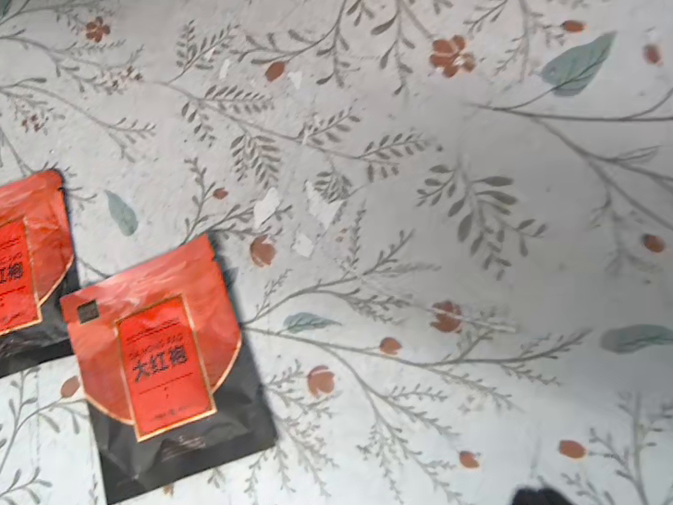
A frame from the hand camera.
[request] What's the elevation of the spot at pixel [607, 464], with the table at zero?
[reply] 0.0 centimetres
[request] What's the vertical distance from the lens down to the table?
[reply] 27.0 centimetres
